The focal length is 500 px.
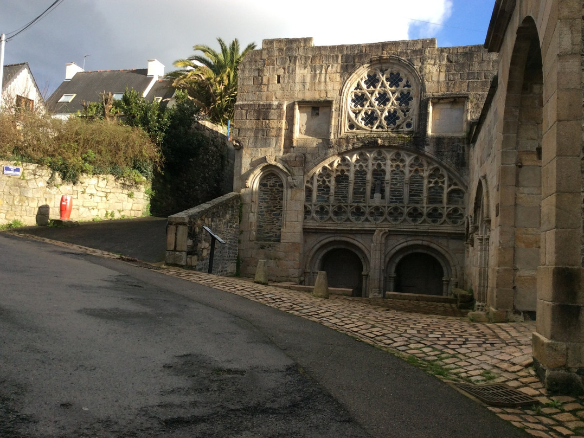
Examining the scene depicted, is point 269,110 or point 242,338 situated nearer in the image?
point 242,338

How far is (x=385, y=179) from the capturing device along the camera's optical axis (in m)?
15.3

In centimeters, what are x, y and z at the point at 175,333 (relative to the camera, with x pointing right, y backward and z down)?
(-130, -566, 128)

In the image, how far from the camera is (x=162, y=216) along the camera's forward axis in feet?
64.2

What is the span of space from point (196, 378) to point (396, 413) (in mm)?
1680

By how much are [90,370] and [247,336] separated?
2.21 metres

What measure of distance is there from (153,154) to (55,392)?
16217 mm

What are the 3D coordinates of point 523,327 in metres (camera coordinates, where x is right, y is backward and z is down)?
(3.33, -7.23, 1.56)

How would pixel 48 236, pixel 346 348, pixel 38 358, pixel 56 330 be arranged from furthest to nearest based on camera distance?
pixel 48 236
pixel 346 348
pixel 56 330
pixel 38 358

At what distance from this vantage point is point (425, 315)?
9366 millimetres

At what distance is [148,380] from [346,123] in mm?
12857

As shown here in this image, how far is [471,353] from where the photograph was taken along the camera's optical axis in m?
6.12

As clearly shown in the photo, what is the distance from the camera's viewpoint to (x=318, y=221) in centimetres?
1569

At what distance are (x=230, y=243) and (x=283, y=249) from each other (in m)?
1.66

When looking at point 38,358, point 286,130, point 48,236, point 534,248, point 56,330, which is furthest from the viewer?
point 286,130

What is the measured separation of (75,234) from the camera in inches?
558

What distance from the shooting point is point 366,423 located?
12.2ft

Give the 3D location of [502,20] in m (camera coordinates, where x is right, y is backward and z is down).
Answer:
(3.37, -8.05, -3.18)

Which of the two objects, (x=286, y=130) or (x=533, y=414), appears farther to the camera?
(x=286, y=130)

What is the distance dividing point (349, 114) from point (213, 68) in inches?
513

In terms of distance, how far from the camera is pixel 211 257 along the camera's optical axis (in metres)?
11.9

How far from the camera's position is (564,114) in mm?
4940

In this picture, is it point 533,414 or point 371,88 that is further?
point 371,88
